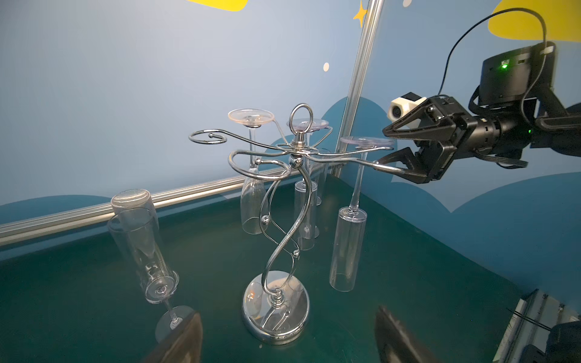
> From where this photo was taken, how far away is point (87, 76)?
about 396 mm
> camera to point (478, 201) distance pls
about 598 mm
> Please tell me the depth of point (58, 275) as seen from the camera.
about 434 mm
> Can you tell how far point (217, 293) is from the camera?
about 439 mm
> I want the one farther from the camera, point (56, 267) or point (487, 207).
point (487, 207)
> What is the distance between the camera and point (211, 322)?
about 393 mm
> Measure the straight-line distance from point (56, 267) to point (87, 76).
about 384 mm
